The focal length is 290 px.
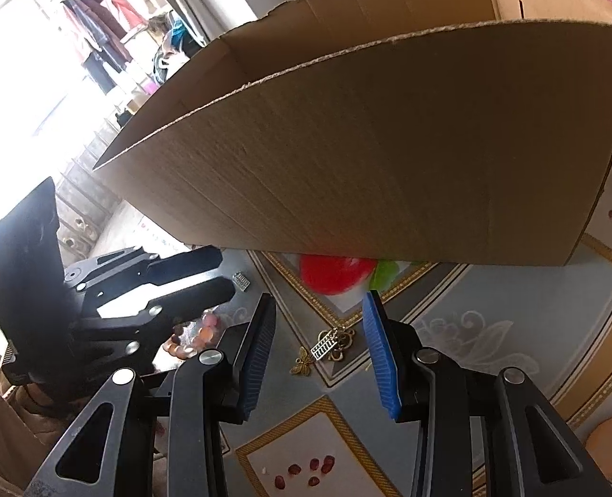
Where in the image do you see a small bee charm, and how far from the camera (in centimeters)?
(301, 363), 13.9 centimeters

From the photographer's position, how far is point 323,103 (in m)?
0.067

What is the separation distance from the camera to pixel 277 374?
142 millimetres

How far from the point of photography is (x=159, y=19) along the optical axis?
1706 millimetres

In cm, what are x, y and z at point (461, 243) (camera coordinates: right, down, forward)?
(6.2, -0.1, 10.6)

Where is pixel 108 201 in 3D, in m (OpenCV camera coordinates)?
(-1.581, -0.346, 1.950)

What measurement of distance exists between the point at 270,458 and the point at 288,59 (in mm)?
331

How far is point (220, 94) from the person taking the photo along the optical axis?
26.8 centimetres

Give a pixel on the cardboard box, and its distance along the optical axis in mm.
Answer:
(384, 146), 74 mm

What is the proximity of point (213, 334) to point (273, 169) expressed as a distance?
12.1 centimetres

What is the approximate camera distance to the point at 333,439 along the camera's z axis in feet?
0.363

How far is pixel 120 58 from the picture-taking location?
131.8cm

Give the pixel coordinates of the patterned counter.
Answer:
[487,342]

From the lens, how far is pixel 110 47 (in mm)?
1224

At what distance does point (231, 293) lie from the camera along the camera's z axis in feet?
0.542

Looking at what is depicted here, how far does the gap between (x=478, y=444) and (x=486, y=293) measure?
0.066 metres

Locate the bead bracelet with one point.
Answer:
(197,336)

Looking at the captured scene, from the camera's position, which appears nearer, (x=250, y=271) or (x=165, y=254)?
(x=250, y=271)

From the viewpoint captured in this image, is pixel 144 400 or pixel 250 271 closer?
pixel 144 400

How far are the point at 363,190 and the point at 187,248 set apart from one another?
7.75 inches

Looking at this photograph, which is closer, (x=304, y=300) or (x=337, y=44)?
(x=304, y=300)
